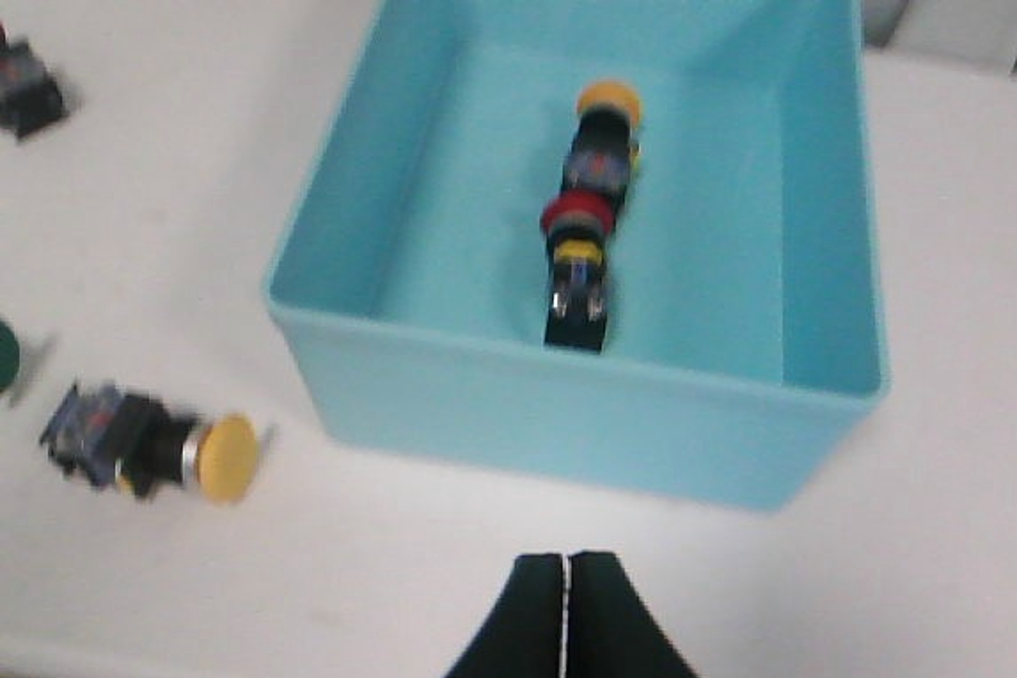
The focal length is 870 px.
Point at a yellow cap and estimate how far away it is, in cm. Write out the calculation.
Position in the image: (226, 451)
Edge pixels: (227, 417), (227, 501)
Apparent span = 501 - 417 = 84 px
Actual span ≈ 3.6 cm
Distance = focal length × actual span / apparent span = 870 × 3.6 / 84 = 37.3 cm
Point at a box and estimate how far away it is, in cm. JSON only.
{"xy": [739, 364], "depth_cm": 44.8}
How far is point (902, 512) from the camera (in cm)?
41.2
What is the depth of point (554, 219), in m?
0.452
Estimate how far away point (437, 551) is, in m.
0.381
